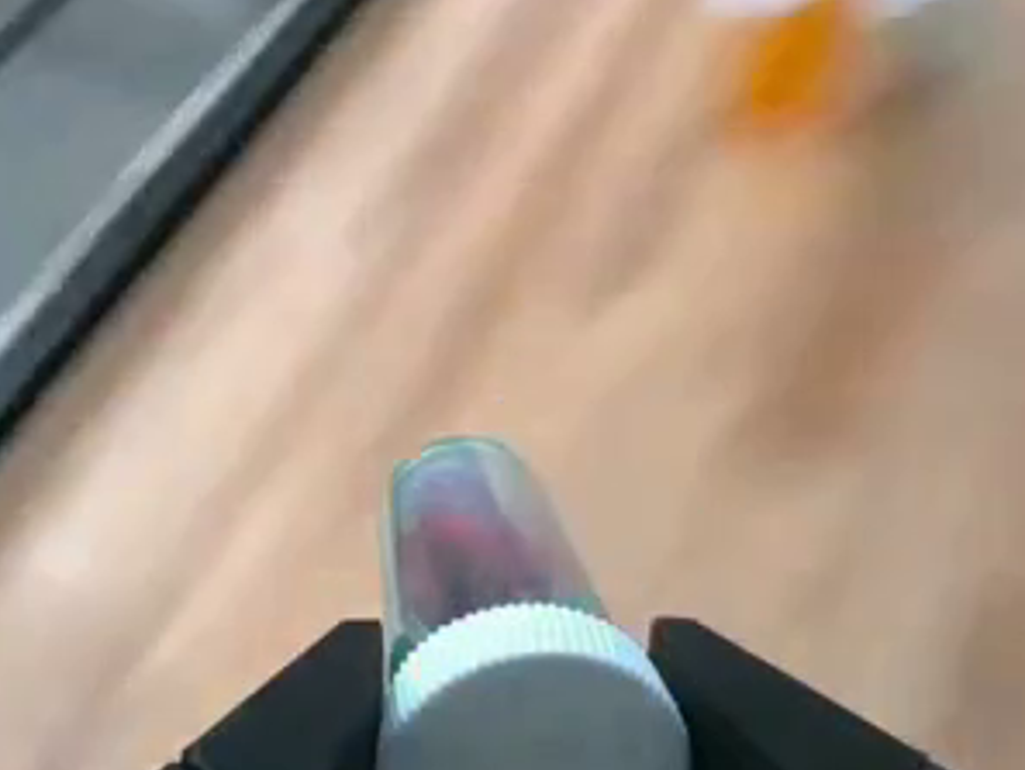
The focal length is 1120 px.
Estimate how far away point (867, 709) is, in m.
0.326
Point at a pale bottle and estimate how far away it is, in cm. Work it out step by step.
Pixel: (502, 699)
Edges: (384, 680), (664, 680)
Apparent size = 664 - 384 = 280 px
Actual size ≈ 2.2 cm
Distance from the camera = focal length · actual size / apparent size = 1120 · 2.2 / 280 = 8.8 cm
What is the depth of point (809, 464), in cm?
36.9
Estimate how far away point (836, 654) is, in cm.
33.5
